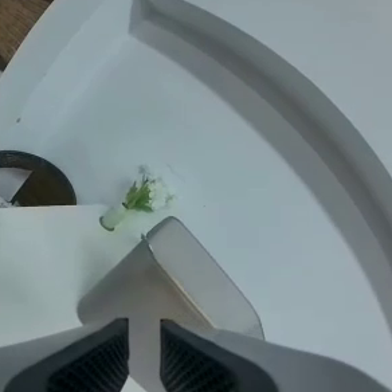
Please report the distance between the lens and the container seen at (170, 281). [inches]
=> about 10.8 in
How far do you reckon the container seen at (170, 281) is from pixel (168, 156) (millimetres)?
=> about 526 mm
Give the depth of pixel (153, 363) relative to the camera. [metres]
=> about 0.303 m
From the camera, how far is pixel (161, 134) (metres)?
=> about 0.732 m
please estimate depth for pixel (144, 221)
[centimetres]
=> about 72.8 cm
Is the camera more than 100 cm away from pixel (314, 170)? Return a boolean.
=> false
